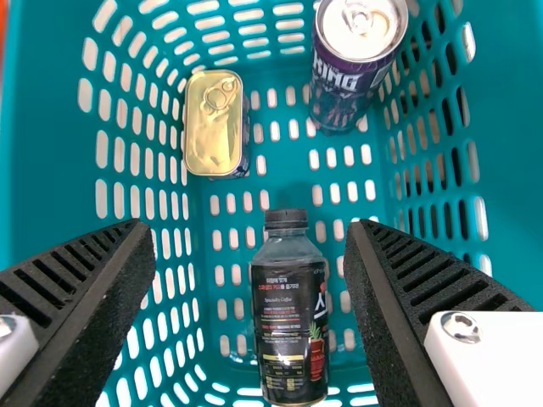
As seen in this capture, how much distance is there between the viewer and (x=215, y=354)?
1.112 feet

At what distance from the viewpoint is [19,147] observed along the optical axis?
16.1 cm

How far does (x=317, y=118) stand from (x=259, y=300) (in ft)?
0.571

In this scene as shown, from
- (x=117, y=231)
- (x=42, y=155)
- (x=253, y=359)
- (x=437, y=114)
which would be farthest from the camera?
(x=253, y=359)

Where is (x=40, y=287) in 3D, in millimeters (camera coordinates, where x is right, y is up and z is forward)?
(-57, -22, 81)

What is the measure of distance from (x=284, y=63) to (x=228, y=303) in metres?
0.258

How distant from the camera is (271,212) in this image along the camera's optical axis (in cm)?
29.5

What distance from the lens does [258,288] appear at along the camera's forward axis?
278 mm

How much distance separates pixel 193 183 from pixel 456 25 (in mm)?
255

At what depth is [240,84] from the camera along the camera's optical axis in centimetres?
30.7

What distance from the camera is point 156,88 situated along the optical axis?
293mm

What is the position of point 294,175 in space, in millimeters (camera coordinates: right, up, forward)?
(24, 24, 347)

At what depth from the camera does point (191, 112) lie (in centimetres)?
31.3

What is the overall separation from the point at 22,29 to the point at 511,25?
0.788ft

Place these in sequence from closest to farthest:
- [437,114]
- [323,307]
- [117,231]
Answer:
[117,231] < [437,114] < [323,307]

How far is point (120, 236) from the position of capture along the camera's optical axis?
0.106m

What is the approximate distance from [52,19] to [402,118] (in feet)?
0.843

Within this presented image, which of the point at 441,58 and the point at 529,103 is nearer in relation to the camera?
the point at 529,103

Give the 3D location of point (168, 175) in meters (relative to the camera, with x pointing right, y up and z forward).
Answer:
(-0.093, 0.020, 0.299)

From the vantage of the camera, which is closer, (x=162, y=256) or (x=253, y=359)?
(x=162, y=256)

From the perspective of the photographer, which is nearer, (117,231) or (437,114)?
(117,231)

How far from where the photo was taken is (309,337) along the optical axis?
26.8 centimetres

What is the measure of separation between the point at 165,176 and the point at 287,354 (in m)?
0.183
